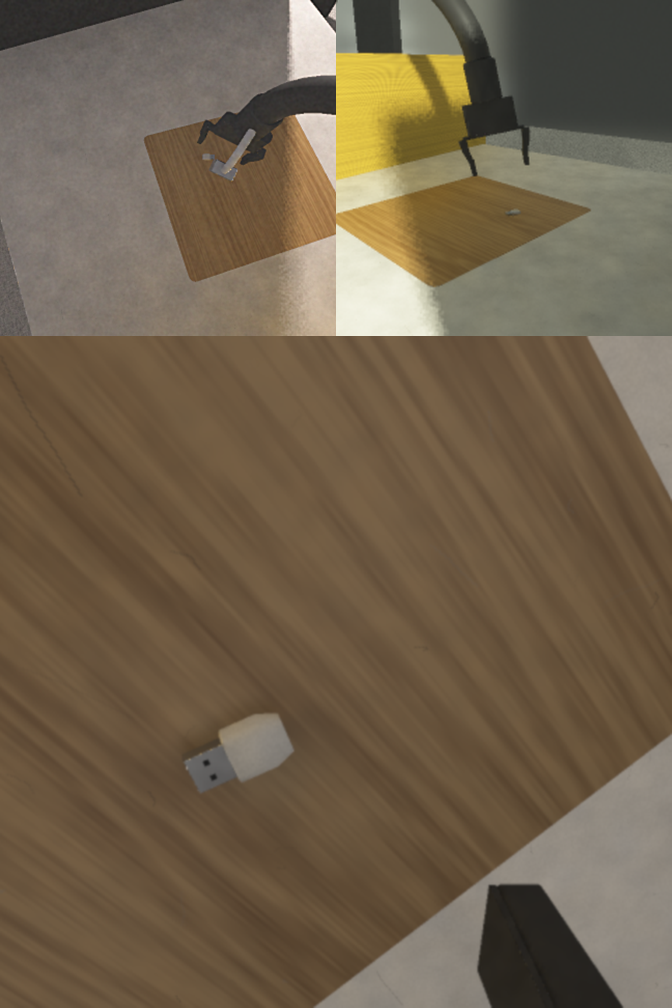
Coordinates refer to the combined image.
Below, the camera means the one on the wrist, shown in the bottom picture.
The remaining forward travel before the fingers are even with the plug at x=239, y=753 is 8.6 cm.
